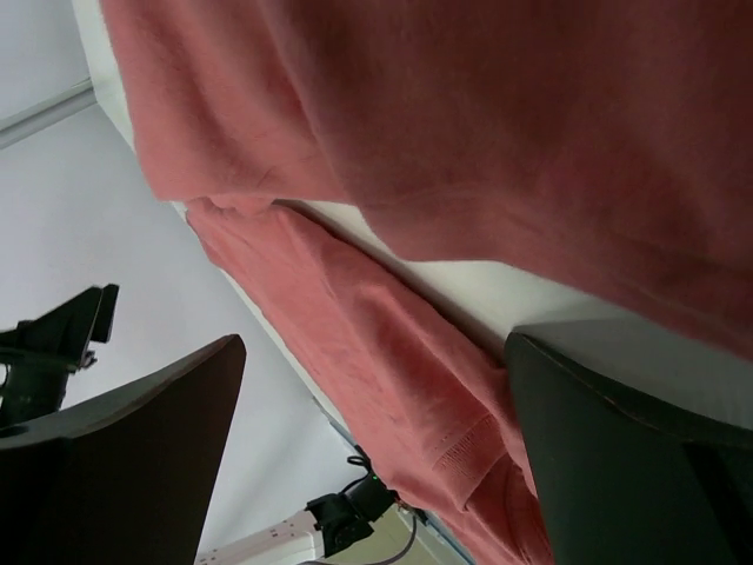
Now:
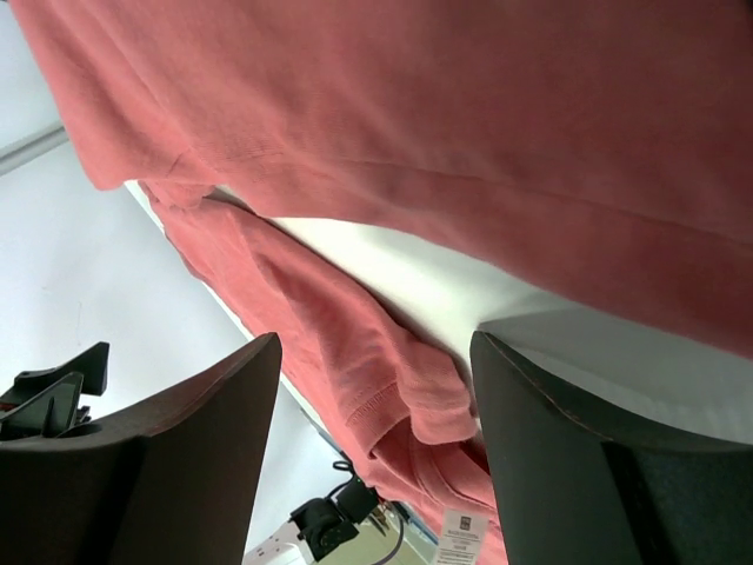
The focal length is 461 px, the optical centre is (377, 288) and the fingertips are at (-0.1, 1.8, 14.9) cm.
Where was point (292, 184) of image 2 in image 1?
[469, 222]
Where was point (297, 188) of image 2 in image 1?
[473, 228]
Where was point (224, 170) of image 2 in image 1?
[381, 206]
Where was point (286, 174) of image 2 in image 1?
[467, 212]
